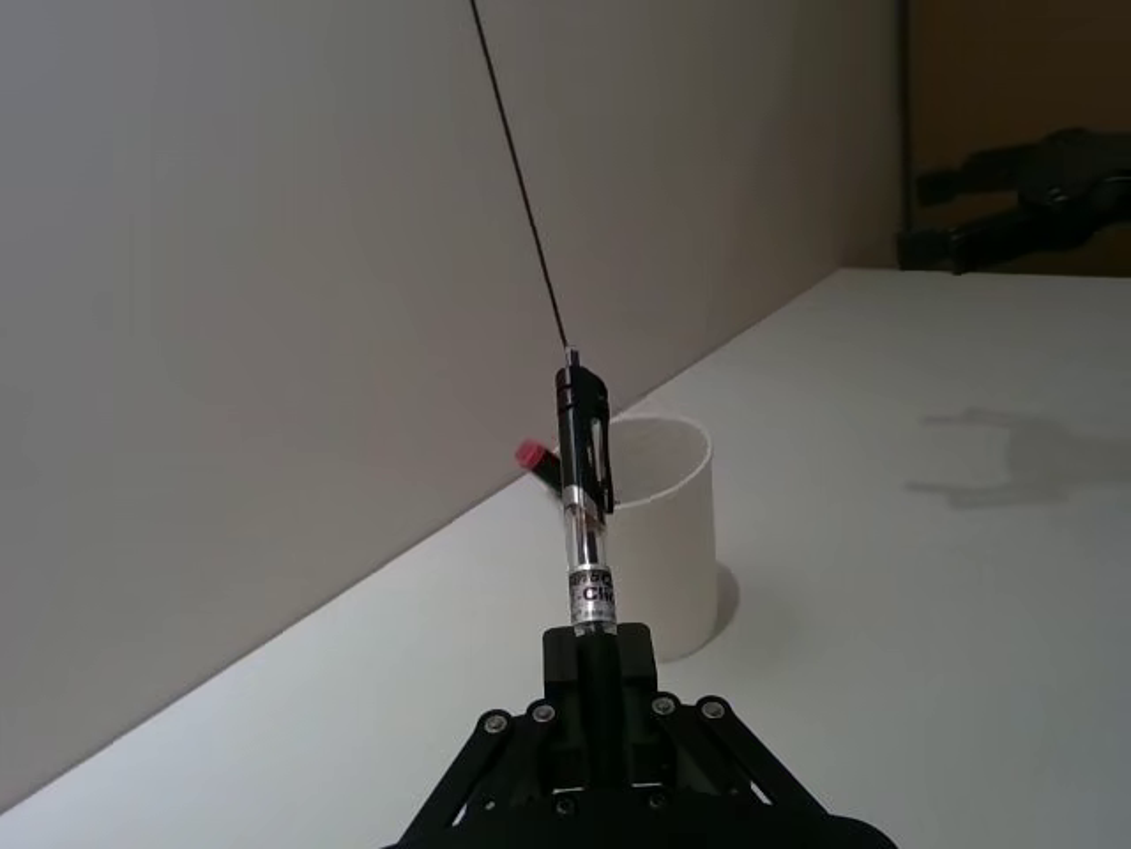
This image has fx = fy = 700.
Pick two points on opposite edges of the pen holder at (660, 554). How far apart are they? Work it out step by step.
Actual span ≈ 13.1 cm
Edges: (656, 415), (666, 661)
Span in the image = √((666 − 656)² + (661 − 415)²) = 246 px
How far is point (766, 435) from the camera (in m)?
0.553
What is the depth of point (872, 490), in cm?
46.9
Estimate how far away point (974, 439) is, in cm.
49.8
